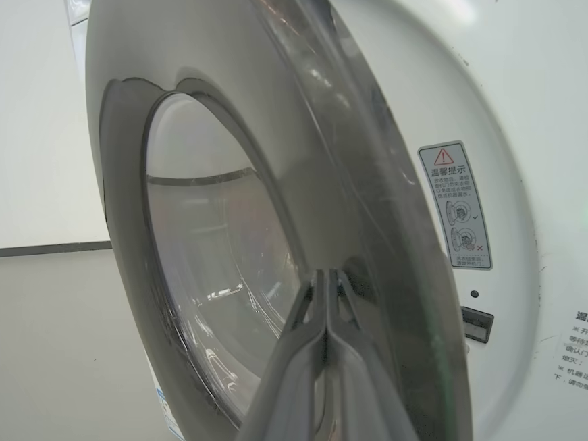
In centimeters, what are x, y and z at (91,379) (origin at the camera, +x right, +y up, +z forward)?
(-50.4, -39.7, 83.9)

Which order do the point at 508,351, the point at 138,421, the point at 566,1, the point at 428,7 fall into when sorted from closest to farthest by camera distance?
the point at 566,1 → the point at 428,7 → the point at 508,351 → the point at 138,421

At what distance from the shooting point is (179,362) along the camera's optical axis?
1.301 feet

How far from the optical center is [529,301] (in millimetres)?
192

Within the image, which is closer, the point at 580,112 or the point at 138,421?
the point at 580,112

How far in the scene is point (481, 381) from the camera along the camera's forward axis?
22.6cm

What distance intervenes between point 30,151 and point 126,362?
102.4cm

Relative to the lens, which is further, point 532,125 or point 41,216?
point 41,216

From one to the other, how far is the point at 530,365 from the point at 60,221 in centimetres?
173.0

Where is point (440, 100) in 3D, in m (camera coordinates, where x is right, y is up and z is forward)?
(0.085, 0.070, 0.190)

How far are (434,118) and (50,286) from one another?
5.002 ft

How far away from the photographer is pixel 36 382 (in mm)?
829

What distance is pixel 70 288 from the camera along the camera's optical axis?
1.282 m

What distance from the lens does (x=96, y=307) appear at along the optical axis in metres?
1.150

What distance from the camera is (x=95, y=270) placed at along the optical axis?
1430 mm

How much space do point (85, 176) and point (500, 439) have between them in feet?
5.370

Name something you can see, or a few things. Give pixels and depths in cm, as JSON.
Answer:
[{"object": "warning sticker", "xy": [456, 204], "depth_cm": 20.7}]

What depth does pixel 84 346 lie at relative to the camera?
3.148ft
